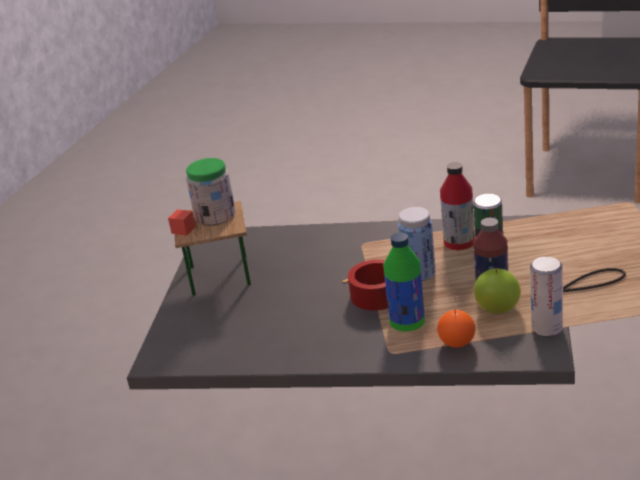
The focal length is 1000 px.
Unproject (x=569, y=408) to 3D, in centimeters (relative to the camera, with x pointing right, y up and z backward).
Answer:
(66.2, -44.7, -265.9)

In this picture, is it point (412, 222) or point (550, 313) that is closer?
point (550, 313)

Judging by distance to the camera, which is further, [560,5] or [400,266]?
[560,5]

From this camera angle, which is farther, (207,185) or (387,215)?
(387,215)

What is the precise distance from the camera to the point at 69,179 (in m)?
4.290

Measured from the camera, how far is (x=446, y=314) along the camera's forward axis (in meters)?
1.711

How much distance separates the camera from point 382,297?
183.4cm

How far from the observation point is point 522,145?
13.220 ft

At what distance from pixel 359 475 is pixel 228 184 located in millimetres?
976

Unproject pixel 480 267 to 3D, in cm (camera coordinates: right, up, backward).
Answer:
(29.2, -5.0, -182.2)

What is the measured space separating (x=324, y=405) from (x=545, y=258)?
1.249 m

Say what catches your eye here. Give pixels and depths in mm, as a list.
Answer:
- jar (210, 191): 1901 mm

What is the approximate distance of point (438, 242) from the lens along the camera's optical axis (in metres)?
2.026

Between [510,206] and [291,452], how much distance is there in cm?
141.3

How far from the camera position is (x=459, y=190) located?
1.930m

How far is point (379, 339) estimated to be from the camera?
177.0 cm

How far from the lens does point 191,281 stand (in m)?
1.953

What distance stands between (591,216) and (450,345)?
52.2 cm
